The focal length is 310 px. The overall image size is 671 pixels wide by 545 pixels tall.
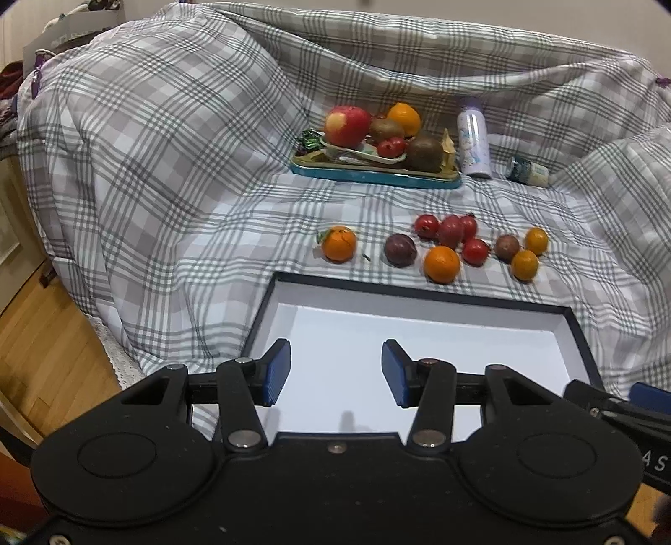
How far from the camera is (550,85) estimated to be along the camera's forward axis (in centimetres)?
46.6

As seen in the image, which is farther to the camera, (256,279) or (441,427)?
(256,279)

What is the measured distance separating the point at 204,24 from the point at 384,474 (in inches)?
29.90

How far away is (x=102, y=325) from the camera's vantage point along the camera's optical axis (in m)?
0.406

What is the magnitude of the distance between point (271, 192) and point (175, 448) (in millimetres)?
479

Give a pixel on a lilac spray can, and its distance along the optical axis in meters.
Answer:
(474, 136), 0.558 meters

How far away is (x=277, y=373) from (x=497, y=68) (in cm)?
72.8

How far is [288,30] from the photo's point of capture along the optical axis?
52.9cm

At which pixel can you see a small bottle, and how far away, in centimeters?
[529,168], 57.3 centimeters

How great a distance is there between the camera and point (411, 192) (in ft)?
1.585

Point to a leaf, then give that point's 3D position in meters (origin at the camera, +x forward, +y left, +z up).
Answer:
(322,237), at (0.361, 0.018, 0.042)

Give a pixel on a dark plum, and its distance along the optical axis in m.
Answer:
[401,250], 0.358 m

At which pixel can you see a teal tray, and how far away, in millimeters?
(378, 176), 512 millimeters

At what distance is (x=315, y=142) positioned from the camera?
0.564 meters

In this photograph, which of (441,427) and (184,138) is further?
(184,138)

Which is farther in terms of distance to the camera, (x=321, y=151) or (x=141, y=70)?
(x=321, y=151)

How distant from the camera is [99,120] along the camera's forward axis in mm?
289

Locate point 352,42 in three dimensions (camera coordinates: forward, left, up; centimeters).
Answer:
(53.5, -3.1, 49.4)

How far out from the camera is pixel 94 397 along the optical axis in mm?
775

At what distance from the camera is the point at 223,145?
44.5cm

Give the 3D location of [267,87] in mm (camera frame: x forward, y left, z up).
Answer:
(548, 144, 380)
